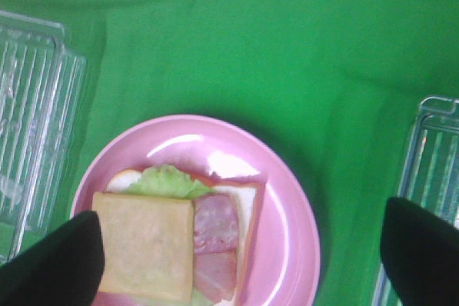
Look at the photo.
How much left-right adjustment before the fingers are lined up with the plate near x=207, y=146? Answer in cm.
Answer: That's 1.9 cm to the left.
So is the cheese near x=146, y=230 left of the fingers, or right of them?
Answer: Pretty sure it's left.
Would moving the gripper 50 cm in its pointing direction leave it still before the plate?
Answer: No.
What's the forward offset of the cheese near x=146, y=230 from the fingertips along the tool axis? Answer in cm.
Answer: 16.3 cm forward.
